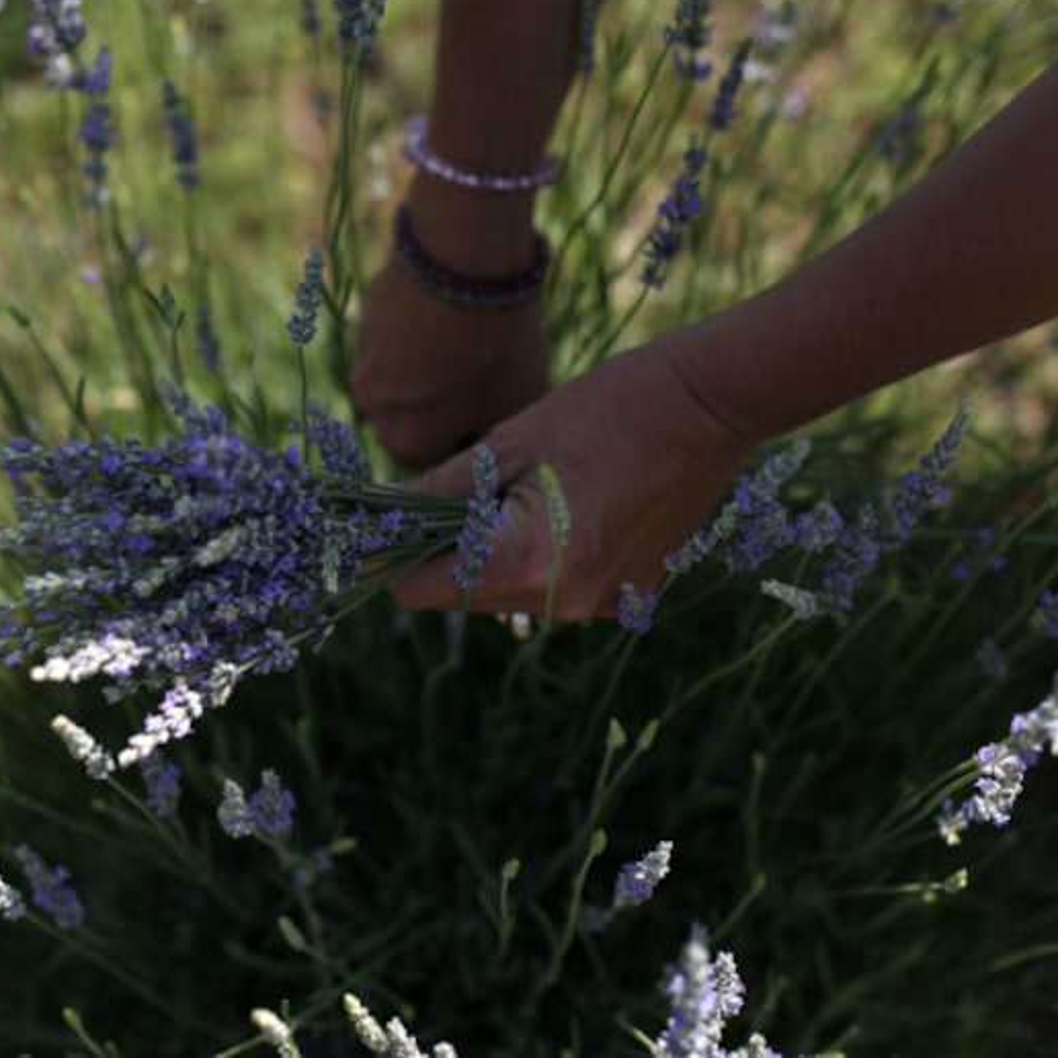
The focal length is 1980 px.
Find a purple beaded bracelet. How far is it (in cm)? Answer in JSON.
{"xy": [470, 177], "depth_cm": 91.5}
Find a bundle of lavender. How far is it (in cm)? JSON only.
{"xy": [195, 558], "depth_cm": 69.8}
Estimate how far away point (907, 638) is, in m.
1.001
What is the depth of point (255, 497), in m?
0.703
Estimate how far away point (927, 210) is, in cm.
70.1
